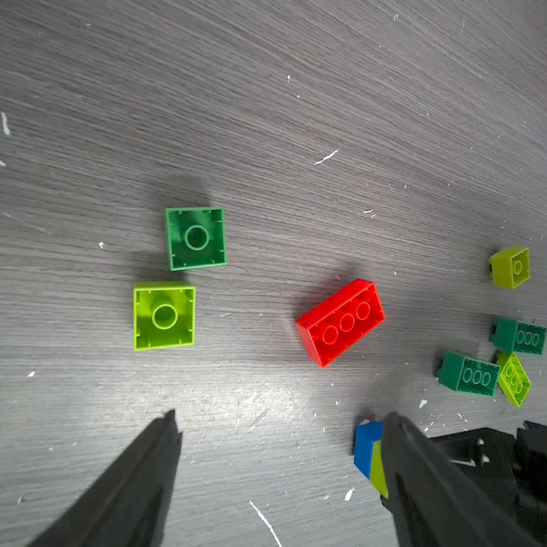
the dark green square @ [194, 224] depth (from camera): 17.5 cm.
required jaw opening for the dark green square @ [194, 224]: 3.2 cm.
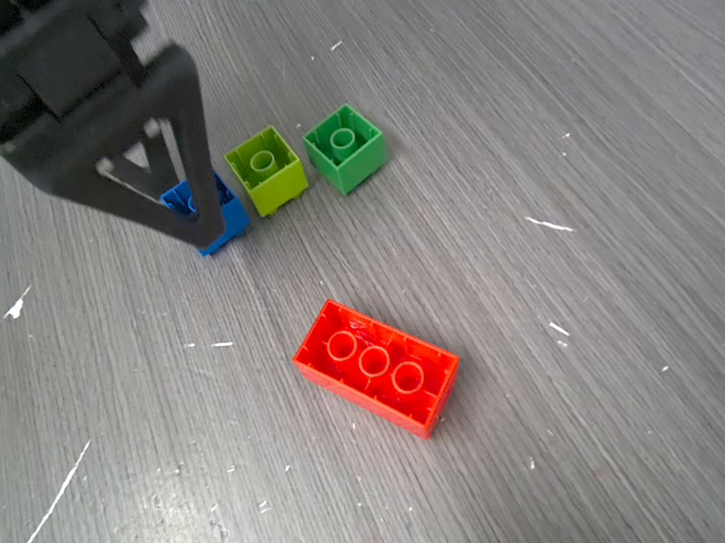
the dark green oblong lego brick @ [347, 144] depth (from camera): 25.9 cm.
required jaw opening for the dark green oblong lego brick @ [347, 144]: 3.7 cm.
